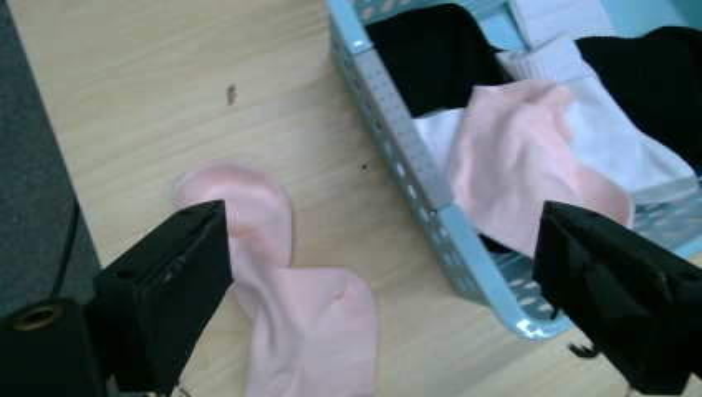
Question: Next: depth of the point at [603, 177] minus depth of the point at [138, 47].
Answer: -46 millimetres

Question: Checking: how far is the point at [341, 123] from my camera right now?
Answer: 244 millimetres

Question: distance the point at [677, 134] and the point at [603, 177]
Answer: 72 millimetres

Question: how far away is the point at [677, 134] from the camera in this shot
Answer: 220 millimetres

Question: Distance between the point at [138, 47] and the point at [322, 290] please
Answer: 206 millimetres

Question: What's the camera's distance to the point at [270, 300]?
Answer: 219 millimetres

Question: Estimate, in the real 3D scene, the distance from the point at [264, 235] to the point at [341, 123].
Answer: 91 millimetres

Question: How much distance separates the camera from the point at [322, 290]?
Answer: 222 millimetres

